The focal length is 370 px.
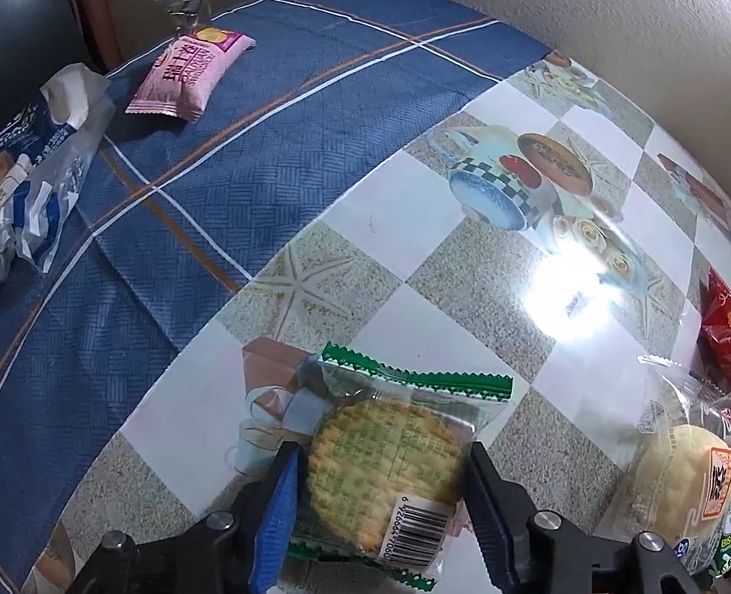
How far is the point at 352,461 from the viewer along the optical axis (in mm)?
98

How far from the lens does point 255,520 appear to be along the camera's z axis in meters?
0.069

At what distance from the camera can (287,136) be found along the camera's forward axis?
182mm

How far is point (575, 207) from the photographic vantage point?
17.8cm

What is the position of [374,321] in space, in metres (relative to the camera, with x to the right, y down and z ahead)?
(0.004, 0.010, 0.141)

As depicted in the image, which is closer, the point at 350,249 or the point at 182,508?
the point at 182,508

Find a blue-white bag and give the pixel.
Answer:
(2, 184)

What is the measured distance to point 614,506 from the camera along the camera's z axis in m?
0.114

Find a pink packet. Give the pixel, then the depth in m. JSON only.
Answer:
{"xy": [189, 76], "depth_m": 0.169}

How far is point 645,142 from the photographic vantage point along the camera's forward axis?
0.227 m

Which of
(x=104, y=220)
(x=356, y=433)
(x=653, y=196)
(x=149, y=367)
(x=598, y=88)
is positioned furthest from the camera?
(x=598, y=88)

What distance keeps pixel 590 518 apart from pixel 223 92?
12.03 inches

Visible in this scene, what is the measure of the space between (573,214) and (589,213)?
1.3 cm

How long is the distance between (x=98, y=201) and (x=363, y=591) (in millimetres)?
225

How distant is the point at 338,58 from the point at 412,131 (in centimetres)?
9.9

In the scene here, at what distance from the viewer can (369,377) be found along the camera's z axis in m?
0.116

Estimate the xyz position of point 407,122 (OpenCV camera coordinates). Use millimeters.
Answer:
(22, -100, 193)

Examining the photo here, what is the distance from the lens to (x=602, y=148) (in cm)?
20.9

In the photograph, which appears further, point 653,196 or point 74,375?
point 653,196
